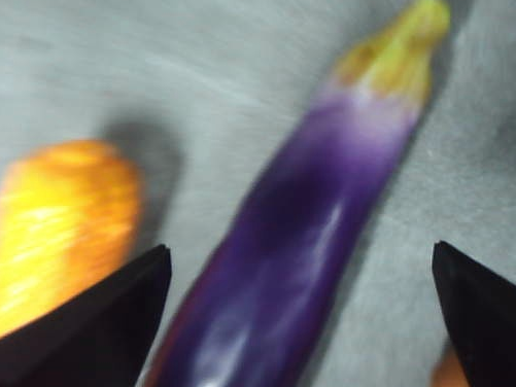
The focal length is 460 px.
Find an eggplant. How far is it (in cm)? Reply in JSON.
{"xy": [294, 251], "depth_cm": 13.2}
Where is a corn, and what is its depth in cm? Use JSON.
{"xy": [47, 220], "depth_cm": 15.7}
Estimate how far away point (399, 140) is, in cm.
14.2
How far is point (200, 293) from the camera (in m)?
0.133
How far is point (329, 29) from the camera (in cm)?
17.4
